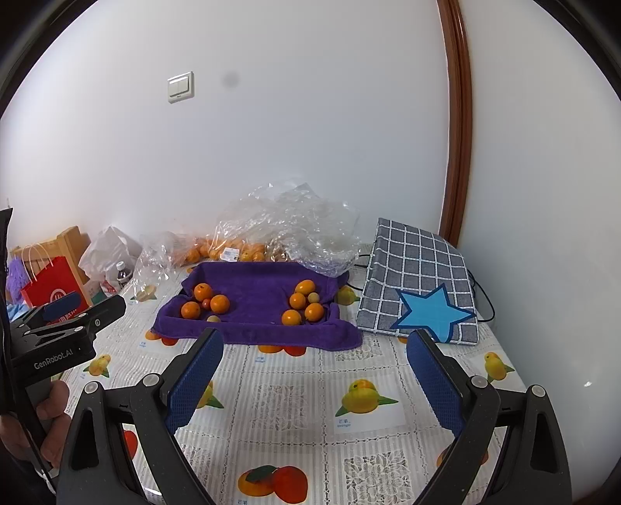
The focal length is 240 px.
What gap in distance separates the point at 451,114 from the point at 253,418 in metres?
0.840

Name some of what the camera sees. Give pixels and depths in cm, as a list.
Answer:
- blue star [433,313]: 40.6 cm

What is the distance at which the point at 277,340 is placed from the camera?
15.22 inches

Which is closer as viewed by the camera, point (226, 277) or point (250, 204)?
point (226, 277)

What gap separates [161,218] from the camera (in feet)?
2.231

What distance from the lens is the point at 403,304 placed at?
43.9cm

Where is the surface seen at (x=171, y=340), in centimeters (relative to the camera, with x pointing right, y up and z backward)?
(-27.6, -14.4, -38.3)

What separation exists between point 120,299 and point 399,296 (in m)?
0.458

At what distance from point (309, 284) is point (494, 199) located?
1.658 feet

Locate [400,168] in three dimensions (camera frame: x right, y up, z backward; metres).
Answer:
(0.246, 0.277, -0.619)

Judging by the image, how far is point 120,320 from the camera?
41.2 cm

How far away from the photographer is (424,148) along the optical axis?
584 mm

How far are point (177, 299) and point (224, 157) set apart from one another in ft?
1.349

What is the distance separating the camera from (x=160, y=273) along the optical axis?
20.64 inches

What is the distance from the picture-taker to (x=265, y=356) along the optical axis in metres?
0.372

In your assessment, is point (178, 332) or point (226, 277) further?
point (226, 277)

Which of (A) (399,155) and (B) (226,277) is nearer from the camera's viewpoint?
(B) (226,277)

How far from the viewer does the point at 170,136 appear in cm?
54.8
